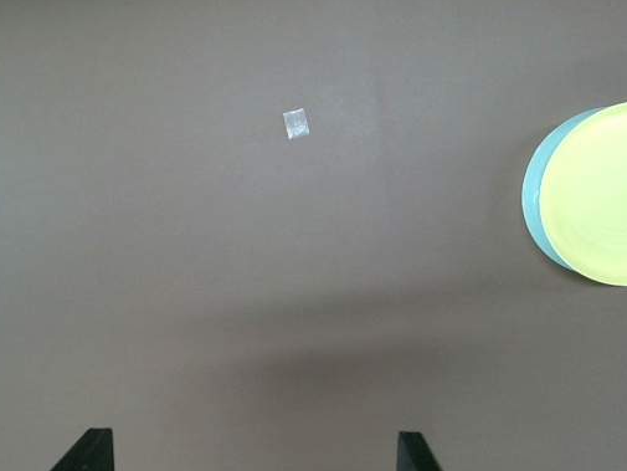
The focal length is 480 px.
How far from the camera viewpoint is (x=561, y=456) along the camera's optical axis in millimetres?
560

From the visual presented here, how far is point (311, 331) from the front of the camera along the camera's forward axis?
0.564 m

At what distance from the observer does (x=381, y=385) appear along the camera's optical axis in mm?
564

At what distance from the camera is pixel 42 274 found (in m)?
0.575

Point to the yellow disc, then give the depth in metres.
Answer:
[613,194], 0.519 metres

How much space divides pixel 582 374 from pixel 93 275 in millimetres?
585

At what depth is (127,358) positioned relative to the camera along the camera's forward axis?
22.78 inches

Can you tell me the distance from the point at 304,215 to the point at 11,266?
372mm

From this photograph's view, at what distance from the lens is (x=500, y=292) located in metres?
0.550

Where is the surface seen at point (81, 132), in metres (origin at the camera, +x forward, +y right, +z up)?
(0.559, -0.275, 0.122)

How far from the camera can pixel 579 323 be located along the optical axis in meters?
0.549

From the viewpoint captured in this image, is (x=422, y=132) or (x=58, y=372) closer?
(x=422, y=132)

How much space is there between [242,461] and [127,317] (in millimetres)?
230

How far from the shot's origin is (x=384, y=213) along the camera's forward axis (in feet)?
1.801

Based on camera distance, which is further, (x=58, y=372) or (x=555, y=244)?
(x=58, y=372)

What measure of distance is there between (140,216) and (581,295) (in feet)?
1.679

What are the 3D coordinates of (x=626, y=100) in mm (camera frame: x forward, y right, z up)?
(532, 330, 143)
